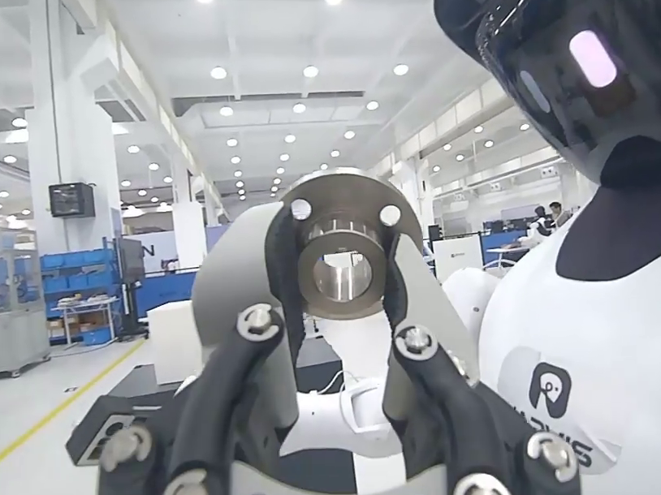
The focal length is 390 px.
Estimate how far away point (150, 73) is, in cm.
695.2
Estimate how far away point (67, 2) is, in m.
4.70
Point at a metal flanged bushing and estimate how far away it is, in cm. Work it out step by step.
Position in the image: (349, 215)
Edge pixels: (299, 251), (420, 230)
Span in pixels = √((420 - 299)² + (251 - 230)²) = 123 px
True span ≈ 4.1 cm
Depth = focal length · true span / span in pixels = 390 · 4.1 / 123 = 13.0 cm
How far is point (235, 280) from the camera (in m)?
0.10
